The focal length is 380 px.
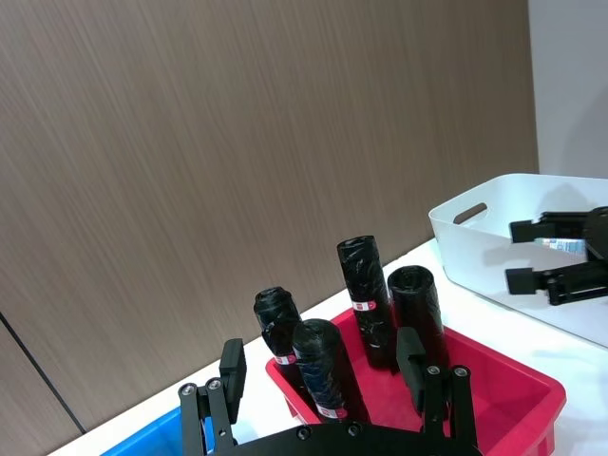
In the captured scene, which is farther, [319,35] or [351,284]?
[319,35]

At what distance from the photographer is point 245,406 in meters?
0.478

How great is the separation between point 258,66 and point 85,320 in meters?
0.419

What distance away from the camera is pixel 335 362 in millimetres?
296

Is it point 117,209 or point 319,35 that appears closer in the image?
point 117,209

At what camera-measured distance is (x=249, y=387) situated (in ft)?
1.672

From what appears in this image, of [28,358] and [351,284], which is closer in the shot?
[351,284]

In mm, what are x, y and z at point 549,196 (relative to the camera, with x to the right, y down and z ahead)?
(382, -42, 581)

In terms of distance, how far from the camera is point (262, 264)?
1.939 ft

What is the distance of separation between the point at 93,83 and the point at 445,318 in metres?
0.547

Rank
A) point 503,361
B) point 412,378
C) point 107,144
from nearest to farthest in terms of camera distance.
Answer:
point 412,378
point 503,361
point 107,144

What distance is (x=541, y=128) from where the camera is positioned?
32.14 inches

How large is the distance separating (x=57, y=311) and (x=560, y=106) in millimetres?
959

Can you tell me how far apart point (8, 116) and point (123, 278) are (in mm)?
231

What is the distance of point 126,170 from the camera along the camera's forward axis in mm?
480

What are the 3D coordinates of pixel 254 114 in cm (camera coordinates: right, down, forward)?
(-7.4, -15.7, 54.1)

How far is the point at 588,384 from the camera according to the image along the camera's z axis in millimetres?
370

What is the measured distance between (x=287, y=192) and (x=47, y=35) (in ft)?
1.156

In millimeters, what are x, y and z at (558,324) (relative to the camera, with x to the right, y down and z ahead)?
(301, 121, 441)

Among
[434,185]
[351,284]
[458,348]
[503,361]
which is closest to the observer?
[503,361]

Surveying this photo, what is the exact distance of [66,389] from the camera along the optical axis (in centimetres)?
49.3

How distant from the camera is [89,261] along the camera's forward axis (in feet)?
1.573

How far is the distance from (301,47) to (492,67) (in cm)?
41.8
